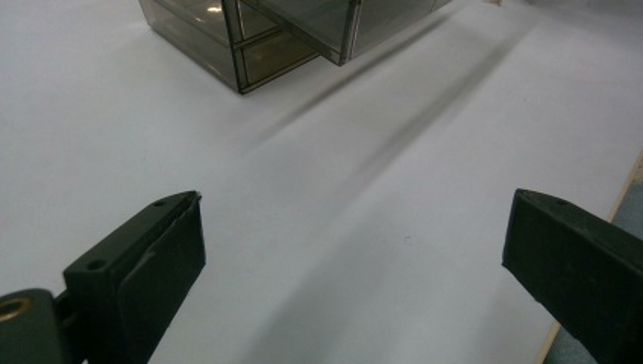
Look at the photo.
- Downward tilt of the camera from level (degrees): 53
